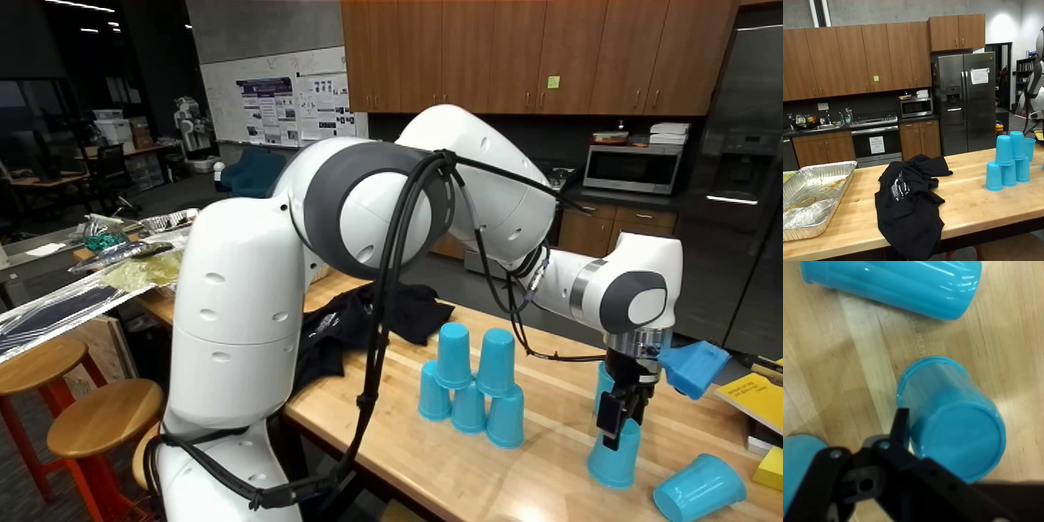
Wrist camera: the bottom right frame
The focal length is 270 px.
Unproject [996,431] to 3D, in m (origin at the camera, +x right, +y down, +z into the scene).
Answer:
(0.046, 0.022, 0.144)

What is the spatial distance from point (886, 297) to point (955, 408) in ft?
0.369

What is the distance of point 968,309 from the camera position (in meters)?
0.254

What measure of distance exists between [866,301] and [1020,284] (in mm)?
148

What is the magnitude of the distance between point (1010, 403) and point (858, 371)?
157 millimetres

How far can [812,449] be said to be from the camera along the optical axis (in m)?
0.223

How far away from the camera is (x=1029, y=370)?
267 mm

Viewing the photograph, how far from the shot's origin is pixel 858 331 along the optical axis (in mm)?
251

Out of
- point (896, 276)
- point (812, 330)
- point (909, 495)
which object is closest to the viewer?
point (909, 495)

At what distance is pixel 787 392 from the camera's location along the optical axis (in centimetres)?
25.8

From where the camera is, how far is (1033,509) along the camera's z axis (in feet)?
0.267

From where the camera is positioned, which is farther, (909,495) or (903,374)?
(903,374)

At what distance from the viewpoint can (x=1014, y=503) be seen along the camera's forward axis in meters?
0.083

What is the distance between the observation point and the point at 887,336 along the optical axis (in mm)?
253

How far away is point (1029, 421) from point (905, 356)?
0.486 ft

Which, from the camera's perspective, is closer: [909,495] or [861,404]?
[909,495]

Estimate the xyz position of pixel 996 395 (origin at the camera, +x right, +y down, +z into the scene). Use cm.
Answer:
(8.6, 0.5, 26.9)

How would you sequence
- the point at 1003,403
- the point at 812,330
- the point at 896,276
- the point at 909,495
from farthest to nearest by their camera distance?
the point at 1003,403 > the point at 812,330 > the point at 896,276 > the point at 909,495

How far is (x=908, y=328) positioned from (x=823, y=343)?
7.9 cm

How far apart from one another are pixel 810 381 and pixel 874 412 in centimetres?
6.5

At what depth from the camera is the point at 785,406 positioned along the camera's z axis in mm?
260

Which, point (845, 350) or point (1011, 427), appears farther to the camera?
point (1011, 427)

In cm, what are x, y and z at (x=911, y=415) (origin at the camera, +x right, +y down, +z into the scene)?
(-0.1, 1.4, 15.7)
